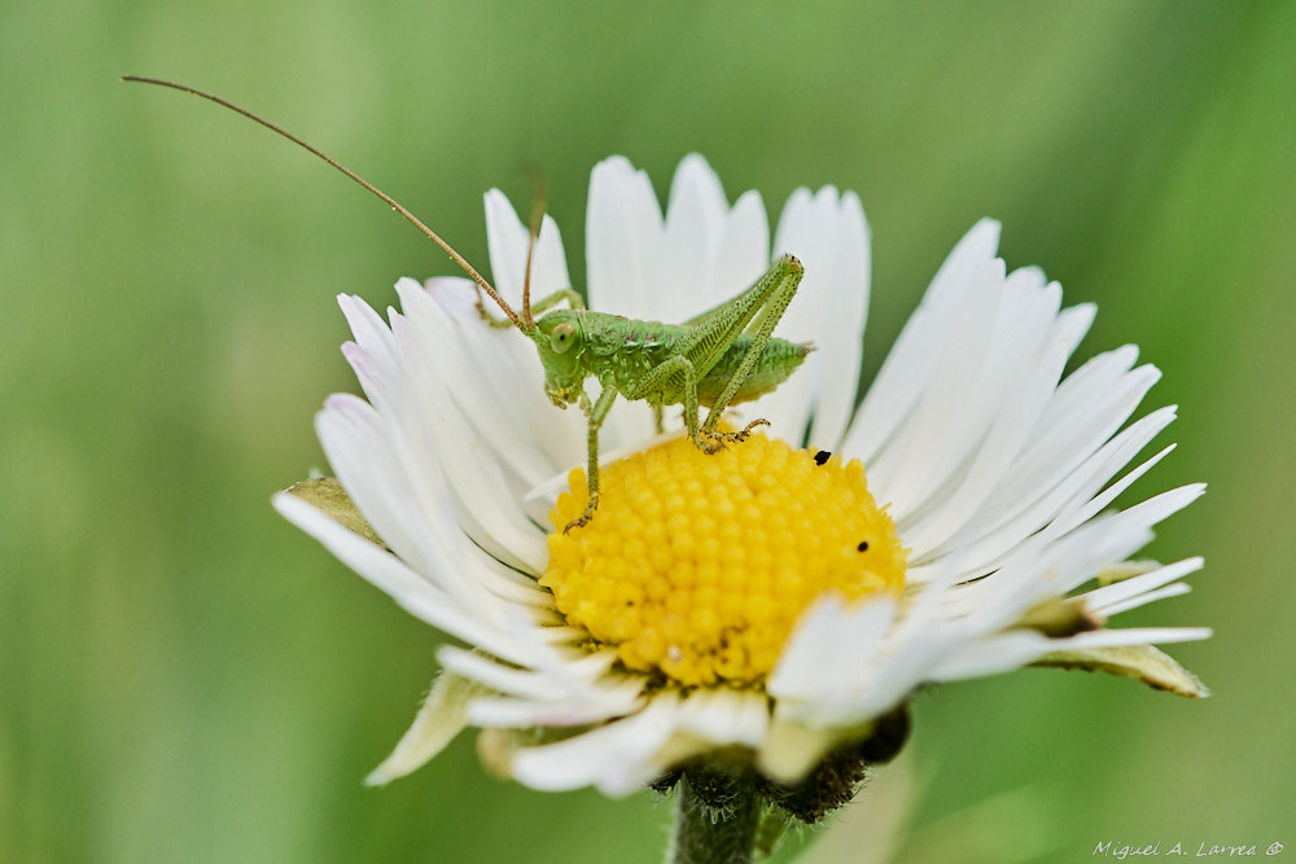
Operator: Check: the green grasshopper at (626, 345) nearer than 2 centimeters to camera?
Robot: Nope.
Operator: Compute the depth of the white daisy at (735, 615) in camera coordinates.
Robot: 3.9 centimeters.
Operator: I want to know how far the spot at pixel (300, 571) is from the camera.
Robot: 4.7 centimeters.
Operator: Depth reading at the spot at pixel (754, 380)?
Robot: 4.7 centimeters.
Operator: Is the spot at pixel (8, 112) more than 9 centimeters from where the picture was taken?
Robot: Nope.
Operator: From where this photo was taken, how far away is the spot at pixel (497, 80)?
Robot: 5.6 centimeters.
